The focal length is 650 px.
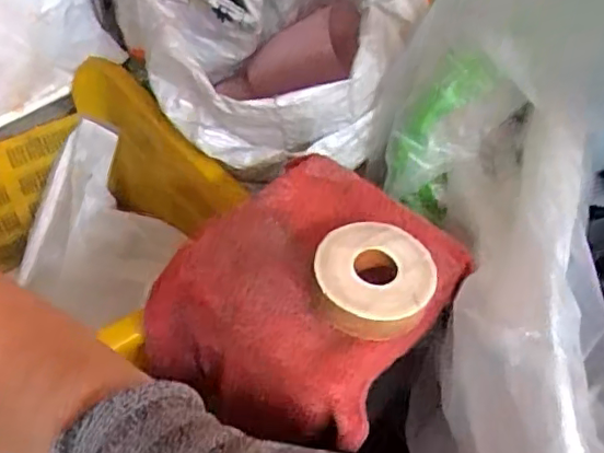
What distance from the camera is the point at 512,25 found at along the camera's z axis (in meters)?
0.610

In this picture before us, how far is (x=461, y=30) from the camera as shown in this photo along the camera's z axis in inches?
26.27

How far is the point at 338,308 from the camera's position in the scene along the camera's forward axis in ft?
1.690

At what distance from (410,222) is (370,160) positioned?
17.2 cm

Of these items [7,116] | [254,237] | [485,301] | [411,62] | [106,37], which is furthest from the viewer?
[106,37]

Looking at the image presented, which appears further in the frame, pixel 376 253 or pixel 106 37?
pixel 106 37

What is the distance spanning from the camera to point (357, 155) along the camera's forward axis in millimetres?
748

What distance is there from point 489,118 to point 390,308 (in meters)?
0.283

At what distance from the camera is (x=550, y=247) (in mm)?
510

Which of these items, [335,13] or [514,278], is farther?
[335,13]

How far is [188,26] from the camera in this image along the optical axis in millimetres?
1064

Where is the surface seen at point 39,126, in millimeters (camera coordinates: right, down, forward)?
(-373, -142, 921)

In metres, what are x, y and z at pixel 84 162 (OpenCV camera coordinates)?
(-0.326, -0.096, 0.972)

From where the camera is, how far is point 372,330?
509mm

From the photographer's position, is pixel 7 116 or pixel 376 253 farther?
pixel 7 116

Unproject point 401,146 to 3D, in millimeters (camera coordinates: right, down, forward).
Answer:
(105, -85, 684)

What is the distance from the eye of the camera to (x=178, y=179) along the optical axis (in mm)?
852

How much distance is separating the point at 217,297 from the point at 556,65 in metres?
0.402

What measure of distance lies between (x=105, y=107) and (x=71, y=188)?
5.18 inches

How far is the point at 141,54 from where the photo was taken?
0.870 metres

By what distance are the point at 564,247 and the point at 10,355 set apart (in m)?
0.413

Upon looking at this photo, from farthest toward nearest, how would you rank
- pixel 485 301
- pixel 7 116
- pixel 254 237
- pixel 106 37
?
pixel 106 37, pixel 7 116, pixel 254 237, pixel 485 301

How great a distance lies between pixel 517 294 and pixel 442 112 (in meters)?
0.231
